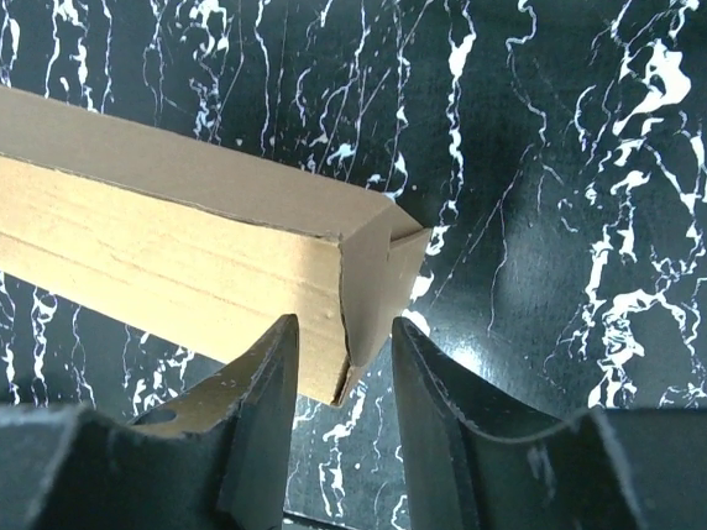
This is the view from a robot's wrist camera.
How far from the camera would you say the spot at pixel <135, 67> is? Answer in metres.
0.378 meters
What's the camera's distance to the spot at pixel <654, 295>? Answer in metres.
0.309 meters
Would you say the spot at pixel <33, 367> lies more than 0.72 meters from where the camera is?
No
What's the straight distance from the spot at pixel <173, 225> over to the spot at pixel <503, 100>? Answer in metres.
0.236 meters
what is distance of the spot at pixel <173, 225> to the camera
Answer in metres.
0.176 meters
